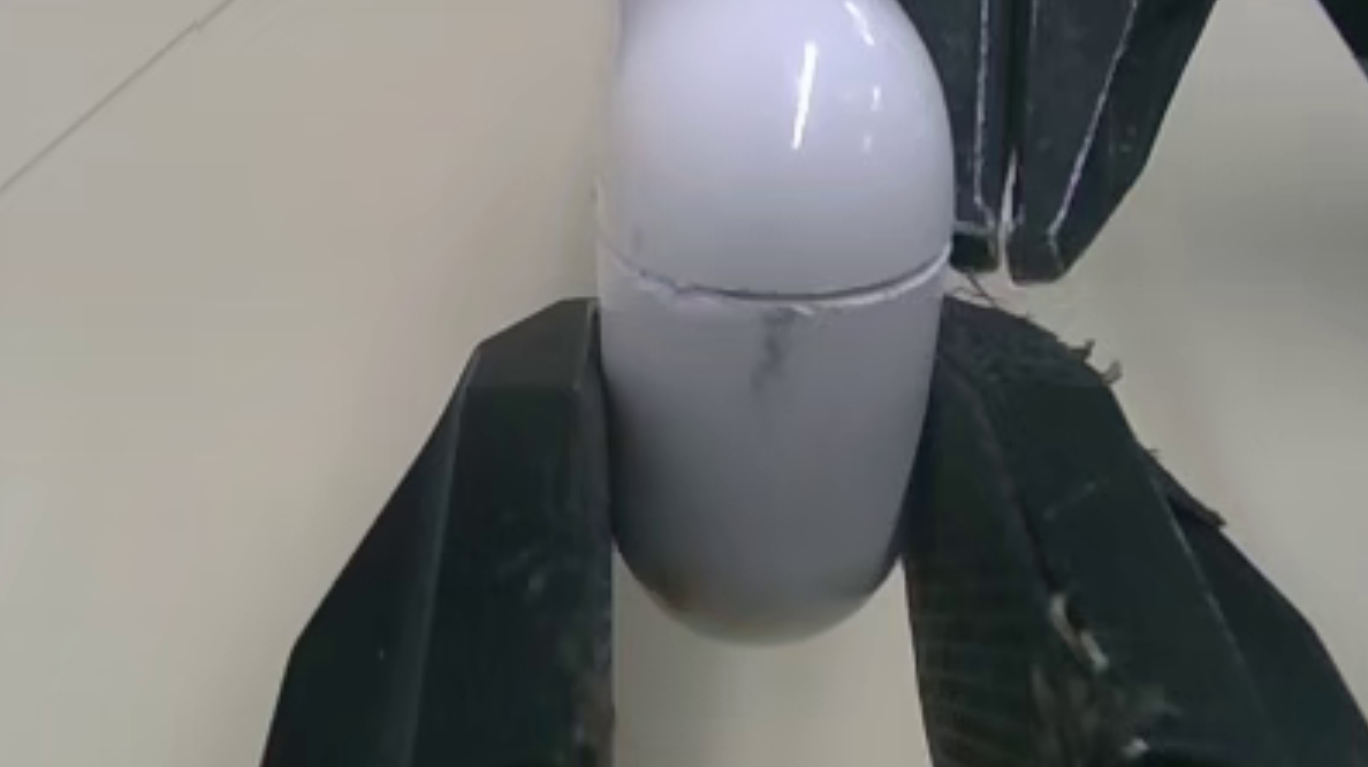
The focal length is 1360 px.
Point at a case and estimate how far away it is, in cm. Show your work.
Location: (768, 295)
Edges: (599, 262), (948, 262)
Span in the image = 948 - 599 = 349 px
Physical span ≈ 2.0 cm
Depth = focal length · physical span / span in the image = 1360 · 2.0 / 349 = 7.8 cm
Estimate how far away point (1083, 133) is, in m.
0.091
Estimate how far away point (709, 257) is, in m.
0.071
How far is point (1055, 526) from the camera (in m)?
0.065
